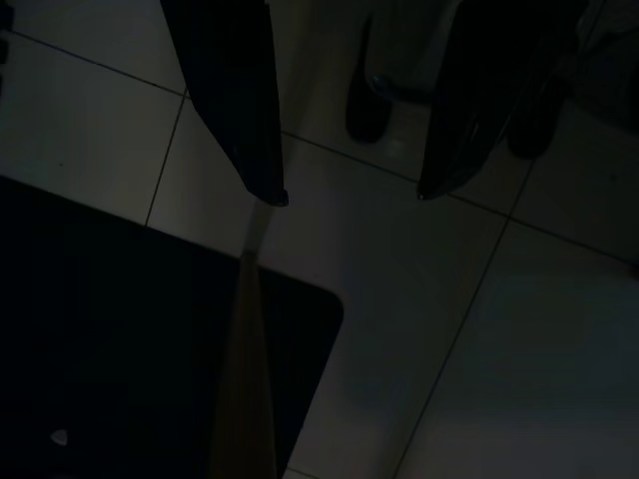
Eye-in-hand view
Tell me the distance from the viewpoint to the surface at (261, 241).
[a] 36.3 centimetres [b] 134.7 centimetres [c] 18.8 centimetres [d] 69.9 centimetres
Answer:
[d] 69.9 centimetres
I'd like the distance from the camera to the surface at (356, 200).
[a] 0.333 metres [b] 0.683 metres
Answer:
[b] 0.683 metres
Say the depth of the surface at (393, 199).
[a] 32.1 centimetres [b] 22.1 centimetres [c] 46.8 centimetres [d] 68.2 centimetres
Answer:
[d] 68.2 centimetres
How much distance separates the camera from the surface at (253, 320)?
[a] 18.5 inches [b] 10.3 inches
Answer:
[a] 18.5 inches
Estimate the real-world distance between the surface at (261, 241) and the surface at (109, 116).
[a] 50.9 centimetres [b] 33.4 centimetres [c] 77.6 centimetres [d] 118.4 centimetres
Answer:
[b] 33.4 centimetres
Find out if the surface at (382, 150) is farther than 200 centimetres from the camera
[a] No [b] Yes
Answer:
[a] No
